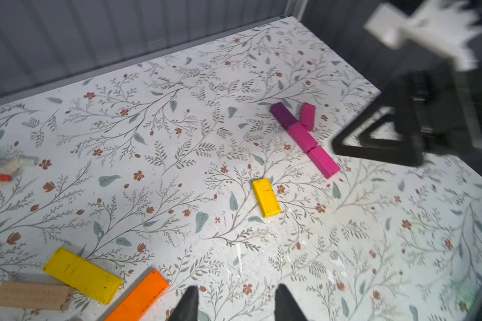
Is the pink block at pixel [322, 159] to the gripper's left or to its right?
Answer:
Easy: right.
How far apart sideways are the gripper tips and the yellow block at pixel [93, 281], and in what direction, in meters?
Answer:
Estimate: 0.174 meters to the left.
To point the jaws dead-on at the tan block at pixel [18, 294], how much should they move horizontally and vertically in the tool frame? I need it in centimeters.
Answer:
The alignment correction needed for the tan block at pixel [18, 294] in the gripper's frame is 25.1 centimeters to the left and 13.9 centimeters down.
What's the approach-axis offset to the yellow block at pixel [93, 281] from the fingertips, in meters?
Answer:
Approximately 0.115 meters.
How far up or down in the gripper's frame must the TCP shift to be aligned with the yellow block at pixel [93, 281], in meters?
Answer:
Move 0.140 meters down.
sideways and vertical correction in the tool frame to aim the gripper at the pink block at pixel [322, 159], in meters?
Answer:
The gripper should go 0.164 meters to the right and 0.068 meters down.
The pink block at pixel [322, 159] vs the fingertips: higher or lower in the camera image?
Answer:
The pink block at pixel [322, 159] is higher in the camera image.
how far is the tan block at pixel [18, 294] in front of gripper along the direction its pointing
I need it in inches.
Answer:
The tan block at pixel [18, 294]: 3.9 inches.
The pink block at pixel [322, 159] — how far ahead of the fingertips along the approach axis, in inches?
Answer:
About 12.0 inches.
